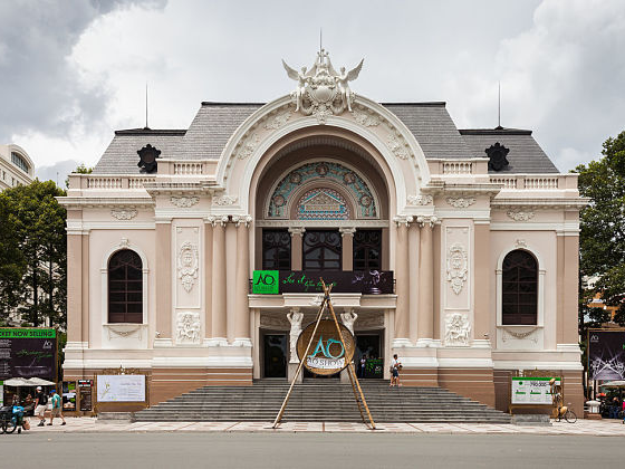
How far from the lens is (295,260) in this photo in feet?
137

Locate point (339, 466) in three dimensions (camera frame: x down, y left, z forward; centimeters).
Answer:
(553, -65, 1826)

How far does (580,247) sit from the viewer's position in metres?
51.9

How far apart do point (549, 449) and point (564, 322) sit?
1848 cm

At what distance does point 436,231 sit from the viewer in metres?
39.5

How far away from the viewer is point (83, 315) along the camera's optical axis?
4123cm

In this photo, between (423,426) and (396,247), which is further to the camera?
(396,247)

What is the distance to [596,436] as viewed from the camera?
1157 inches

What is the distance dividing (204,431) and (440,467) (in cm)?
1262

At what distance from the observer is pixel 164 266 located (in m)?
39.7

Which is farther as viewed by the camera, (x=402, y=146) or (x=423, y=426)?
(x=402, y=146)

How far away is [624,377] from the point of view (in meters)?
37.9

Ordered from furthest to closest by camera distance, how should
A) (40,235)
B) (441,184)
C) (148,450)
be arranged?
(40,235) > (441,184) > (148,450)

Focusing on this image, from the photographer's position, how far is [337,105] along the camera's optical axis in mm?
39919

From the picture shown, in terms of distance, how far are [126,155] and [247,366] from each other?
1471 centimetres

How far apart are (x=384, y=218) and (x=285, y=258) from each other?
5.95 metres

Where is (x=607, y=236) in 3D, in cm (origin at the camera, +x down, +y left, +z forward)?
(11, -1987, 5107)

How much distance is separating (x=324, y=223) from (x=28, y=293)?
2756 cm

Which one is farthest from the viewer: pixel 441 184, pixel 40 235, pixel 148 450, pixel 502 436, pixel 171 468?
pixel 40 235

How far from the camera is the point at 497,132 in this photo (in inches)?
1778

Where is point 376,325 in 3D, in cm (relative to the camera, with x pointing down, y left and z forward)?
(492, -348, 4134)

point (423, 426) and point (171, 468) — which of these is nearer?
point (171, 468)

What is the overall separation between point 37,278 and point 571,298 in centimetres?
3608
